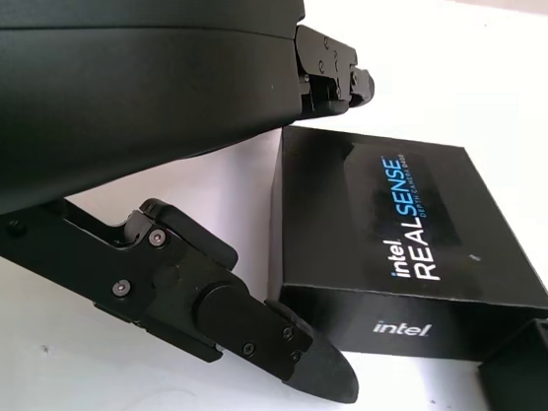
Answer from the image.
Input: Say the depth of the point at x=519, y=300. [cm] Digits only.
Output: 12.2
Input: Say the depth of the point at x=209, y=215. [cm] Digits only.
Output: 17.5
Input: Say the depth of the point at x=326, y=164. [cm] Digits only.
Output: 15.4
Input: Say the depth of the point at x=369, y=350. [cm] Digits only.
Output: 14.0
Input: Say the depth of the point at x=175, y=177. [cm] Digits only.
Output: 18.7
Input: Say the depth of the point at x=445, y=273. [cm] Digits only.
Output: 12.4
